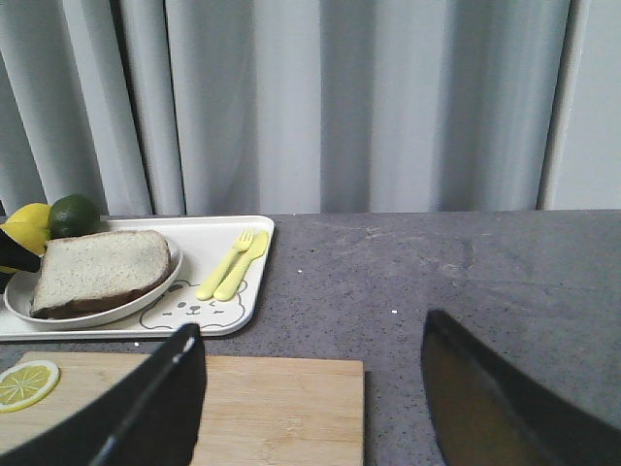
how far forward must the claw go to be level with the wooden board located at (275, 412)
20.5 centimeters
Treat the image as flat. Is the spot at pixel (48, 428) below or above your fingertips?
below
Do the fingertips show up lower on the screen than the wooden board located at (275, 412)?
no
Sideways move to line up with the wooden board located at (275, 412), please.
3.0 centimeters left
